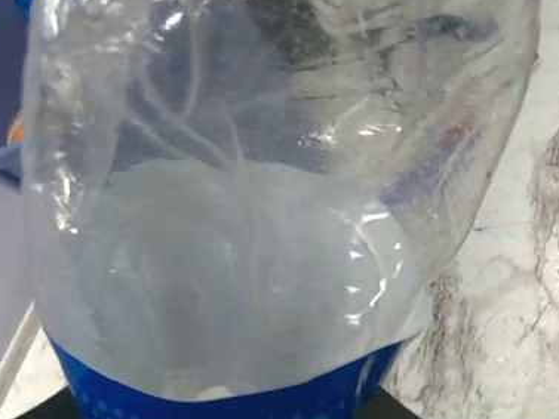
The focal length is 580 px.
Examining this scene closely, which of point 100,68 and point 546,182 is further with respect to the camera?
point 546,182

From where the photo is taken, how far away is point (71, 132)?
2.83 inches

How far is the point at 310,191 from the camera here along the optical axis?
2.90 inches

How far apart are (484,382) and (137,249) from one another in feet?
1.30

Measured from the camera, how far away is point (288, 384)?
0.07 metres

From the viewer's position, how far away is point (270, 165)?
73 mm

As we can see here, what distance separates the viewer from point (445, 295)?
0.46 meters

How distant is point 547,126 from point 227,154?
1.550ft

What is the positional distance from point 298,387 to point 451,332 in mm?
397

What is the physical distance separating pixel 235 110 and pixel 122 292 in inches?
1.04

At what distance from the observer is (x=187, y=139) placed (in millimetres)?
72

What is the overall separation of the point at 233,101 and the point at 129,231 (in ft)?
0.07

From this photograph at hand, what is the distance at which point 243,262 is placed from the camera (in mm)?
72

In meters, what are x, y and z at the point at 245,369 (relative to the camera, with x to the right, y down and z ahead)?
(-0.004, 0.020, 0.071)

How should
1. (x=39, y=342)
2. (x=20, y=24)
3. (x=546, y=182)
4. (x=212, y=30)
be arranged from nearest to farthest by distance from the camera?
(x=212, y=30), (x=546, y=182), (x=20, y=24), (x=39, y=342)

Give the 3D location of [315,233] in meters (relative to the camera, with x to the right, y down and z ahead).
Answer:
(0.004, 0.003, 0.073)

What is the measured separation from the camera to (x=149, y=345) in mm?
71

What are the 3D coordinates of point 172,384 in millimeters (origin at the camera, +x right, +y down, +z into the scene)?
(-13, 22, 71)

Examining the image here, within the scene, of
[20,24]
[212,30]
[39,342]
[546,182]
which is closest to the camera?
[212,30]

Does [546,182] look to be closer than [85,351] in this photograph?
No

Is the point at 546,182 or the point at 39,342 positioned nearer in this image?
the point at 546,182

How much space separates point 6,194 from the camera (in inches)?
26.22
